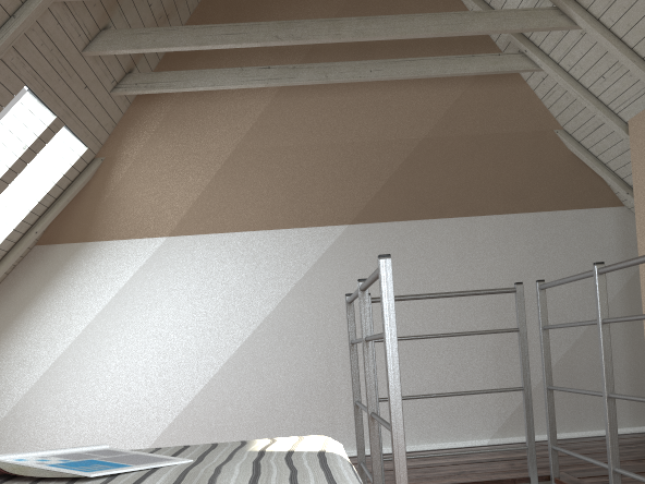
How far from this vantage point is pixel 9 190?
193 inches

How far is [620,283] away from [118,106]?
290cm

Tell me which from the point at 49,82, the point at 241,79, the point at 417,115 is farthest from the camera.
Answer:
the point at 417,115

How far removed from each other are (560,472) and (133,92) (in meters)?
2.62

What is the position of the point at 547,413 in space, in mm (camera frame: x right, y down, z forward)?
(936, 711, 3901)

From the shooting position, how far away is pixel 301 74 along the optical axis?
4.66 m

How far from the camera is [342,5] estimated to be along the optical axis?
4.81m

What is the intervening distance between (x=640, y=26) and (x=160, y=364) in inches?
118

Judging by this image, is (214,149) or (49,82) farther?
(214,149)

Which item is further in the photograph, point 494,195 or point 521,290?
point 494,195

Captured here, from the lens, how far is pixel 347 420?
17.4 feet

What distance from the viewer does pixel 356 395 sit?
389cm

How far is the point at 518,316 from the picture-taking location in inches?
158

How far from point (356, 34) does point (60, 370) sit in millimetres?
2524

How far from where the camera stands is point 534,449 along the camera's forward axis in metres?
3.94

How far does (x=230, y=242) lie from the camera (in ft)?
17.7

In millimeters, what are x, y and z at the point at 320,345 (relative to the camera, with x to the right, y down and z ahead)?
(-9, 576, 5332)

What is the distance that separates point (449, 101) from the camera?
5.09 m

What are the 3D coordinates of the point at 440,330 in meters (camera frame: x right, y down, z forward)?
(0.67, 0.50, 5.36)

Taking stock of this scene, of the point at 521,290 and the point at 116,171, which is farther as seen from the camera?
the point at 116,171

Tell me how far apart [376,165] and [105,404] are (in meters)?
1.98

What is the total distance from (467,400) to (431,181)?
124cm

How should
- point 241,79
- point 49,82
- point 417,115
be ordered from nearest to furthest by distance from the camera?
1. point 49,82
2. point 241,79
3. point 417,115
